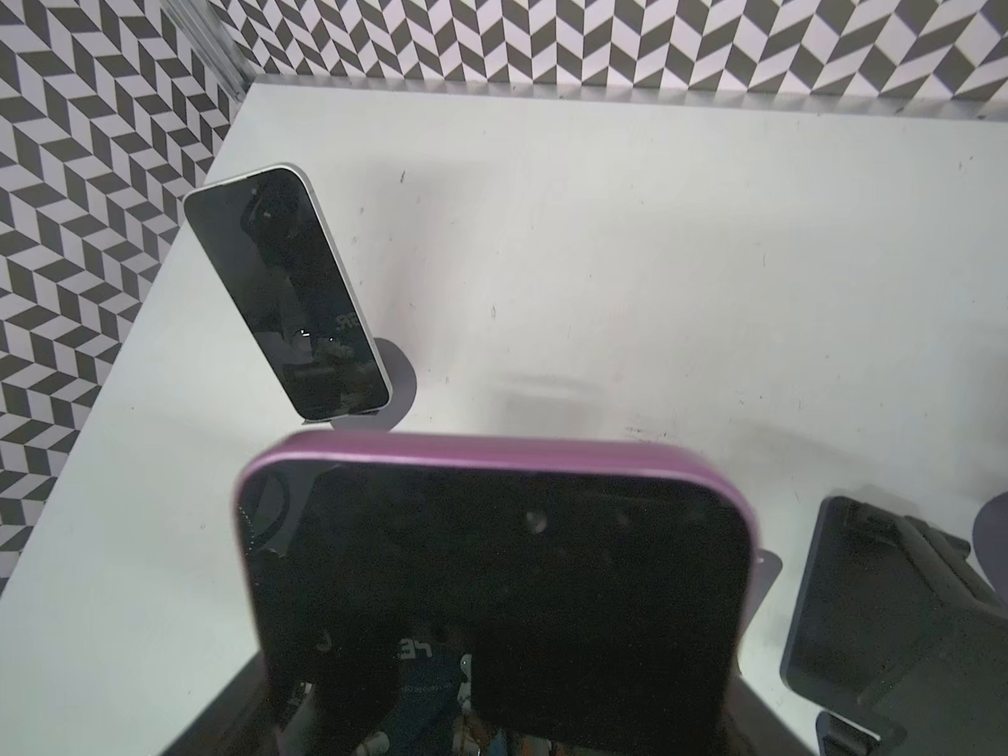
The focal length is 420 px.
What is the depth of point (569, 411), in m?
0.319
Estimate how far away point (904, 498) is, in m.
0.262
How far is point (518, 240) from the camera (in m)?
0.372
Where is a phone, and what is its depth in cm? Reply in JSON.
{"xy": [256, 222], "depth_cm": 22.1}
